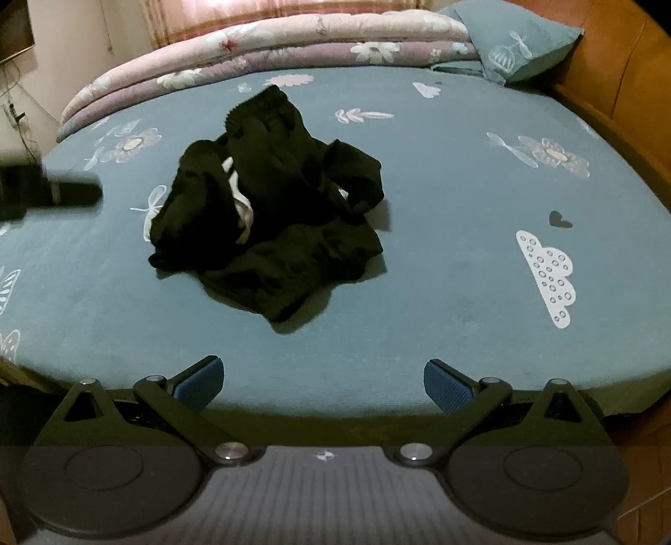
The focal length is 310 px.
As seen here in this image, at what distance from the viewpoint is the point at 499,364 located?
9.06 inches

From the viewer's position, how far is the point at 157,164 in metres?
0.493

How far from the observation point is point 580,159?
1.436 feet

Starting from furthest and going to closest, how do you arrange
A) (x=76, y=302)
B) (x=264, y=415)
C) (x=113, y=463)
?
1. (x=76, y=302)
2. (x=264, y=415)
3. (x=113, y=463)

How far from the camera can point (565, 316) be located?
246mm

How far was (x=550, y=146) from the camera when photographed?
1.529ft

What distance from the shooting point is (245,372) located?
248 mm

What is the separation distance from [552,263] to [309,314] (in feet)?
0.908

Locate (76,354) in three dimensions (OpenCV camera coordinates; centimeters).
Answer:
(-27.8, 7.4, 26.1)

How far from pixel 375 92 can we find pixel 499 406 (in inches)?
29.82

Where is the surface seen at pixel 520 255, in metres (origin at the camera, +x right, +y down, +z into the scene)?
(0.214, -0.036, 0.297)

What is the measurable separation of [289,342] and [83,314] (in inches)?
10.39

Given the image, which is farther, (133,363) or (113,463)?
(133,363)

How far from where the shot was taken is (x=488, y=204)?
352 millimetres

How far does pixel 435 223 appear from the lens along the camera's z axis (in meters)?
0.335

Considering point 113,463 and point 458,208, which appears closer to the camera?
point 113,463

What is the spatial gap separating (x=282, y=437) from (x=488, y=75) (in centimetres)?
110.8

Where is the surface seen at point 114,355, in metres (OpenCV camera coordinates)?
(-0.216, 0.069, 0.260)

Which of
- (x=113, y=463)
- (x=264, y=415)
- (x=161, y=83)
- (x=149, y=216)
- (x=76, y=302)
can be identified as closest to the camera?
(x=113, y=463)

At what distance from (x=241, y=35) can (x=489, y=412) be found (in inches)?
46.84

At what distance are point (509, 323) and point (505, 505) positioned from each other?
0.256 meters

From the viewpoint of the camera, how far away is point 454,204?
13.94 inches

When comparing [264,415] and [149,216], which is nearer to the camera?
[264,415]
